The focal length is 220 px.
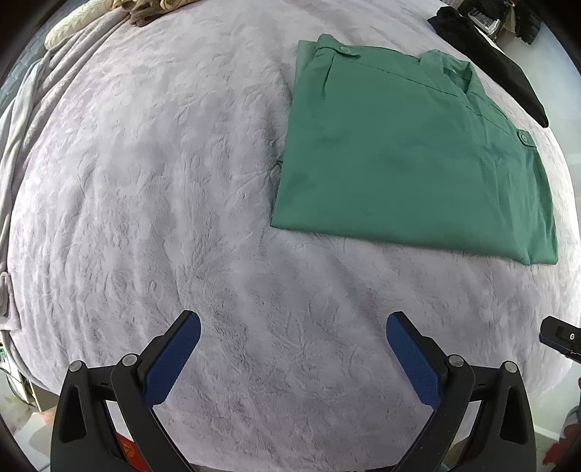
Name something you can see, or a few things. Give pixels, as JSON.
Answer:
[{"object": "green shirt", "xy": [410, 153]}, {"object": "black garment", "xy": [490, 62]}, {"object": "lilac bedspread", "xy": [163, 189]}]

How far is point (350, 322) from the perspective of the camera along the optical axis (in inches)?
7.53

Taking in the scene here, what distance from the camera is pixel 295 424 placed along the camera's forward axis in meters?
0.170

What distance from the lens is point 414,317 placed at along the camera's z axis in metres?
0.191

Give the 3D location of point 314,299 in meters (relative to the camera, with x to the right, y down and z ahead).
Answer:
(0.021, 0.048, 0.195)

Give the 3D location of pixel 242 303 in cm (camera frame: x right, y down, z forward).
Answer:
(-4.6, 5.4, 20.4)

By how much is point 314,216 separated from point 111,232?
0.833ft

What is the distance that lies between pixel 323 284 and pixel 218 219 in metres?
0.122

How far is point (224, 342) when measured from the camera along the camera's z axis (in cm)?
19.0

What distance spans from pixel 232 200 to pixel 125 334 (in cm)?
20.2

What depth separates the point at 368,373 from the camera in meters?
0.183

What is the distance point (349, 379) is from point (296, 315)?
0.084 meters

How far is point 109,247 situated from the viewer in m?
0.216

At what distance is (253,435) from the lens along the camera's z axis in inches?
6.58

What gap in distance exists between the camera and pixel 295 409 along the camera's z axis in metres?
0.174
